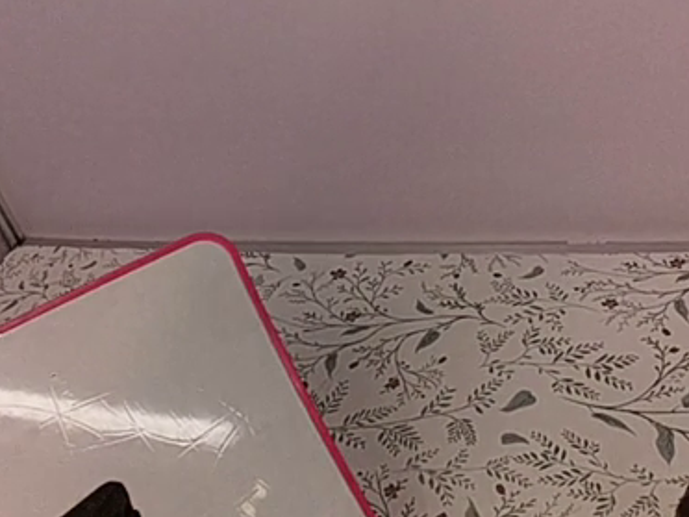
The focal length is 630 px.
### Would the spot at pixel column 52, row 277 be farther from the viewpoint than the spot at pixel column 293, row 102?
Yes.

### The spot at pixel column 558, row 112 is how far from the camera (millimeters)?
Approx. 579 mm.

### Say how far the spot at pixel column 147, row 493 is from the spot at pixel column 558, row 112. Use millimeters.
Approx. 490 mm.

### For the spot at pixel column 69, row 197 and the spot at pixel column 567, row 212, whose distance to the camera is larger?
The spot at pixel column 69, row 197.

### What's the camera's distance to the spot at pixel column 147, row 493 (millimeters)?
Approx. 384 mm.

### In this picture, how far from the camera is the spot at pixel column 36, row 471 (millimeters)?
Approx. 380 mm.

